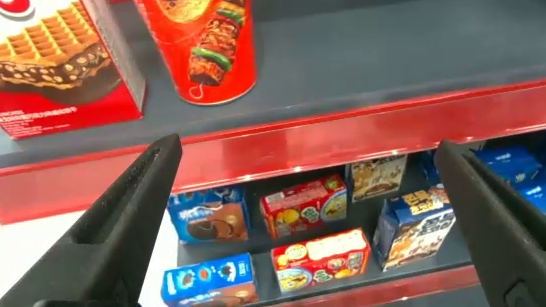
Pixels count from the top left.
The estimated depth of the point at (388, 175) from the camera is 56.0 centimeters.
The point at (279, 198) sits 51.8 centimeters from the camera.
From the lens, the point at (78, 119) is about 22.3 centimeters away.
The depth of the point at (56, 108) is 21.4 centimeters.
